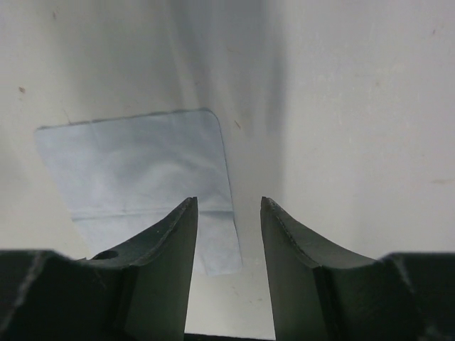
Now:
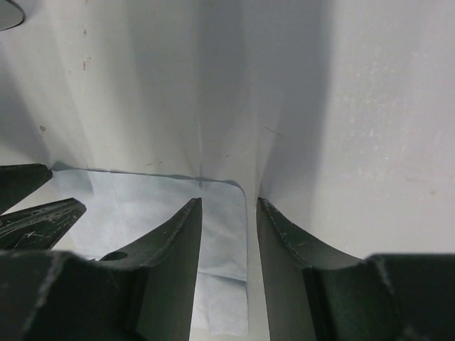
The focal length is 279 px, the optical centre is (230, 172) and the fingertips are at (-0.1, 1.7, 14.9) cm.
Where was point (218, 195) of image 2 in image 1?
[194, 124]
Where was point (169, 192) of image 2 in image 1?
[149, 131]
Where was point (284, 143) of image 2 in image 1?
[245, 63]
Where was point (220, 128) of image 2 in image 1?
[188, 57]
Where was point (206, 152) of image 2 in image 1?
[178, 83]
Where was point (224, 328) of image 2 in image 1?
[219, 267]
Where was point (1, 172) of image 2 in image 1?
out of view
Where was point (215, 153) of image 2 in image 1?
[186, 82]
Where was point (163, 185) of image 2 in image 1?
[143, 126]
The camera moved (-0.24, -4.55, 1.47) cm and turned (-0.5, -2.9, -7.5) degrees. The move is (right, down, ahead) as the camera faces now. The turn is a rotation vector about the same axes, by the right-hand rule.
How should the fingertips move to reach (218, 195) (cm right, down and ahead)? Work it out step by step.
Match in image 1: (194, 124)
Lens distortion: small
Corrected for the turn = (194, 124) rotated by (0.5, 2.9, 7.5) degrees = (215, 118)
Shift in y = 118 − 195 = -77 px
Pixels from centre = 118 − 172 = -54 px
Depth = (focal length × move down − pixels from centre × move ahead) ÷ shift = (279 × (-4.55) − (-54) × 1.47) ÷ (-77) = (-1269.45 − (-79.38)) ÷ (-77) = -1190.07 ÷ (-77) = 15.5 cm
Right of the camera = (x − centre x) × depth ÷ focal length = (218 − 230) × 15.5 ÷ 279 = -0.7 cm
Down from the camera = (y − centre y) × depth ÷ focal length = (195 − 172) × 15.5 ÷ 279 = 1.3 cm
Offset = (right, down, depth) − fingertips = (-0.7, 1.3, 15.5) − (-0.1, 1.7, 14.9) = (-0.6, -0.4, 0.6) cm
Between the fingers? maybe
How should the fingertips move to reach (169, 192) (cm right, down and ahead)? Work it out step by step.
Match in image 1: (149, 131)
Lens distortion: small
Corrected for the turn = (149, 131) rotated by (0.5, 2.9, 7.5) degrees = (170, 120)
Shift in y = 120 − 192 = -72 px
Pixels from centre = 120 − 172 = -52 px
Depth = (focal length × move down − pixels from centre × move ahead) ÷ shift = (279 × (-4.55) − (-52) × 1.47) ÷ (-72) = (-1269.45 − (-76.44)) ÷ (-72) = -1193.01 ÷ (-72) = 16.6 cm
Right of the camera = (x − centre x) × depth ÷ focal length = (169 − 230) × 16.6 ÷ 279 = -3.6 cm
Down from the camera = (y − centre y) × depth ÷ focal length = (192 − 172) × 16.6 ÷ 279 = 1.2 cm
Offset = (right, down, depth) − fingertips = (-3.6, 1.2, 16.6) − (-0.1, 1.7, 14.9) = (-3.5, -0.5, 1.7) cm
Between the fingers? maybe
